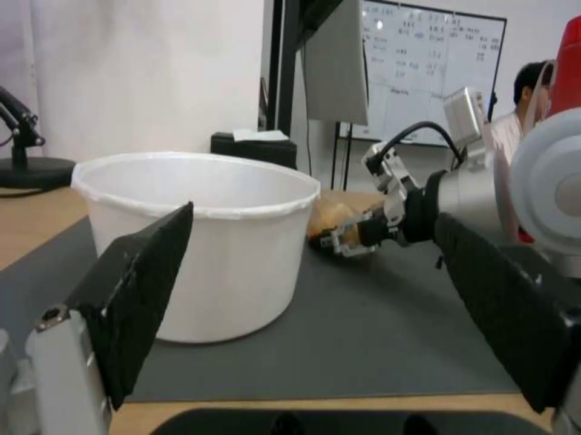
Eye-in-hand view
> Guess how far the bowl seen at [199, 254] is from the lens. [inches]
Roughly 8.3 in.
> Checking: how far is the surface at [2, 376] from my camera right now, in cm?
6.3 cm.
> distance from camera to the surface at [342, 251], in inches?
It's 15.6 in away.
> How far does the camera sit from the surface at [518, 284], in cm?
8.1 cm or so.
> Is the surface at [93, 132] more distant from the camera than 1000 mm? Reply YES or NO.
NO.
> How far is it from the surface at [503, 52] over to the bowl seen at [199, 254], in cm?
I get 360.2 cm.
